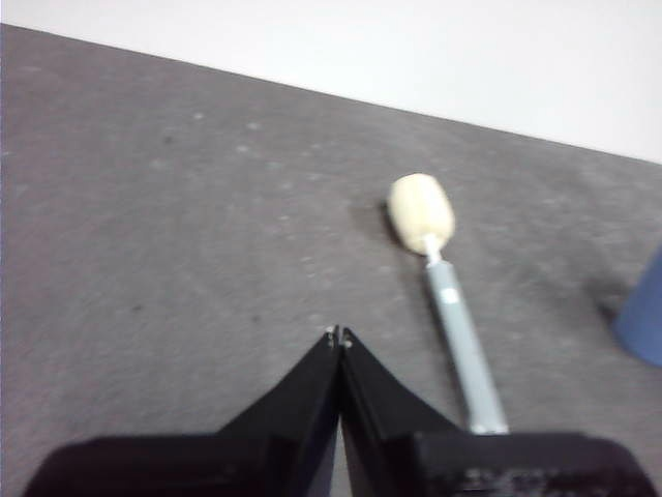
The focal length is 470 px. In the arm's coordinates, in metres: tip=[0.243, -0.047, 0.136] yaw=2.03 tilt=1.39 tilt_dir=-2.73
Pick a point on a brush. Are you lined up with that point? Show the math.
Brush: at (443, 280)
Where the gripper would land if it went straight down: below the picture
Error right in the picture ≈ 0.113 m
Error up in the picture ≈ 0.208 m
Picture right, in the arm's axes = (cos(yaw), sin(yaw)) = (cos(2.03), sin(2.03)) = (-0.443, 0.896)
Picture up, in the arm's axes = (-sin(yaw), cos(yaw)) = (-0.896, -0.443)
Move = error right · picture right + error up · picture up = 0.113 · (-0.443, 0.896) + 0.208 · (-0.896, -0.443) = (-0.236, 0.009) m
New position = tip + move = (0.243, -0.047) + (-0.236, 0.009) = (0.007, -0.038) m
Length of the move = √((-0.236)² + 0.009²) = 0.236 m
Lined up (within 0.02 m)? 0.236 ≥ 0.02, so no
